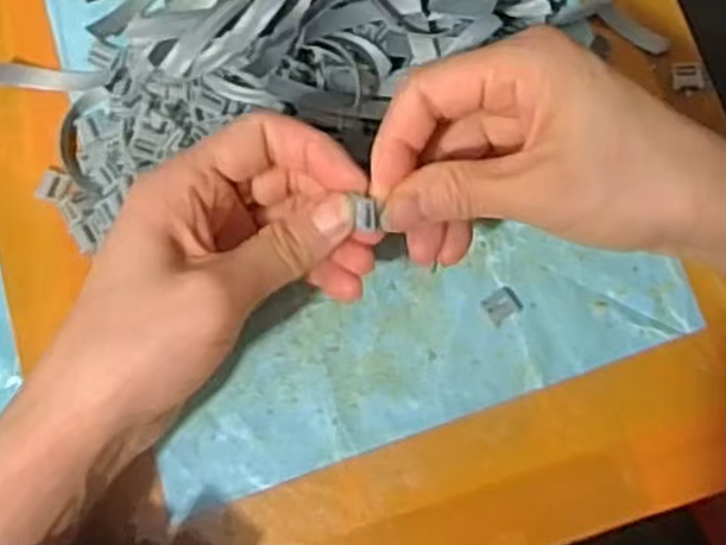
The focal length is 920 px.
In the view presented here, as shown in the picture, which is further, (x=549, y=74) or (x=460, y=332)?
(x=460, y=332)

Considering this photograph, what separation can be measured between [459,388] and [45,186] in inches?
7.36

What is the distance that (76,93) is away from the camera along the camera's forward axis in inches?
15.33

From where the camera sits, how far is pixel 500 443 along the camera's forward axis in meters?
0.36

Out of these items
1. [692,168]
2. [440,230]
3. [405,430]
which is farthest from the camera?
[405,430]

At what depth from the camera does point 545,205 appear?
0.30 metres

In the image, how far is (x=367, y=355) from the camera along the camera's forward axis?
37.0 centimetres

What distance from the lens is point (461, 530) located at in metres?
0.36

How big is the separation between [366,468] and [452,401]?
1.62 inches

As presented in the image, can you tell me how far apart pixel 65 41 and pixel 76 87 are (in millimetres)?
25

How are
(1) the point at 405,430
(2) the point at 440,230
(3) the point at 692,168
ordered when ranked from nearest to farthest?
(3) the point at 692,168, (2) the point at 440,230, (1) the point at 405,430

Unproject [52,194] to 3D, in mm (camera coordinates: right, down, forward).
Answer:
(-126, -33, 383)

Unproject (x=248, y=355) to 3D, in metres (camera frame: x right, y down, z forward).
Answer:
(-0.044, 0.032, 0.372)

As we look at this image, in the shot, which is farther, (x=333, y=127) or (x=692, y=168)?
(x=333, y=127)

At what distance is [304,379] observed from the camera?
370 millimetres

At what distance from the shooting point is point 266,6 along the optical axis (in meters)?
0.36

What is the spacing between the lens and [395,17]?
14.53 inches

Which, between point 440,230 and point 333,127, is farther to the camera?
point 333,127

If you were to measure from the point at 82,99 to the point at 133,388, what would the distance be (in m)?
0.15

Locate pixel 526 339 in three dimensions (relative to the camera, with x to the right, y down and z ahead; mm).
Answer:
(65, 26, 366)

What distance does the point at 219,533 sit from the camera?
362mm

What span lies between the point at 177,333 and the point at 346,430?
0.10 m

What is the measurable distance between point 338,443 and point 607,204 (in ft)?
0.47
